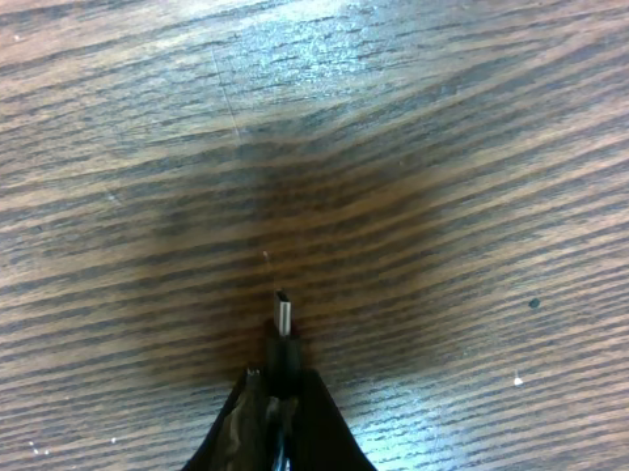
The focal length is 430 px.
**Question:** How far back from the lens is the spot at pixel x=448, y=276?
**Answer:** 95 mm

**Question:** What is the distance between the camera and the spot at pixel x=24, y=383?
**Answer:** 97 mm

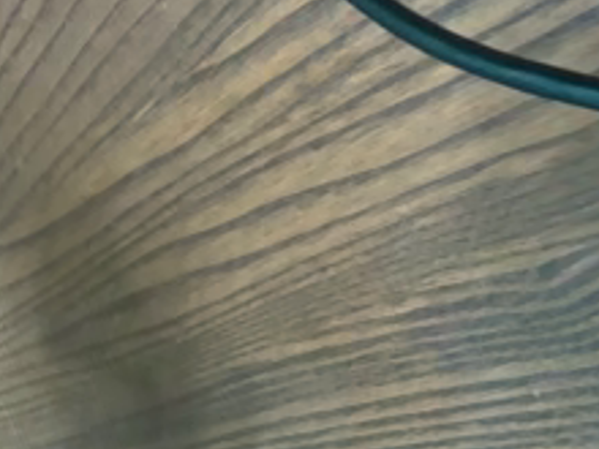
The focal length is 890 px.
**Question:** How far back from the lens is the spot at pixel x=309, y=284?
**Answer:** 215 mm

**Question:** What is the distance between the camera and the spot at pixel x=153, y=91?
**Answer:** 225 mm

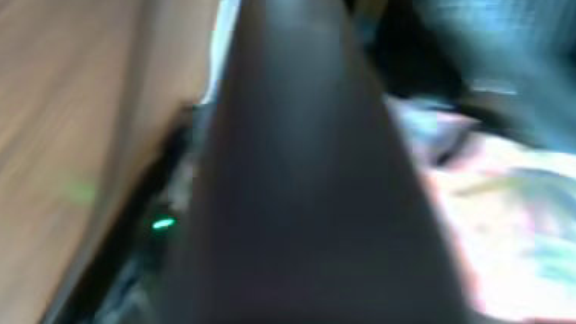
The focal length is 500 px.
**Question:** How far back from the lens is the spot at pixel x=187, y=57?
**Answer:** 464 mm

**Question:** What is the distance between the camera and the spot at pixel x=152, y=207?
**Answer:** 437 mm

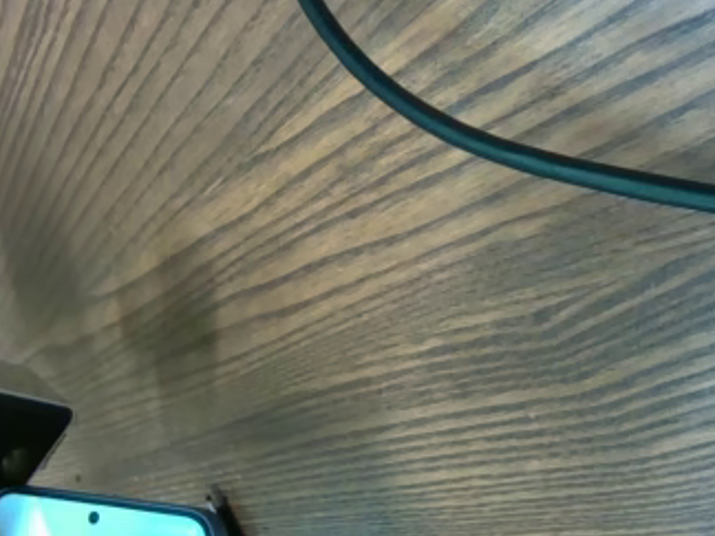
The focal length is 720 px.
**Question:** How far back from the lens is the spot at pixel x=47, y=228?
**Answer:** 311 mm

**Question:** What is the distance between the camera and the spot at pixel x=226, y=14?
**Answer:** 200 mm

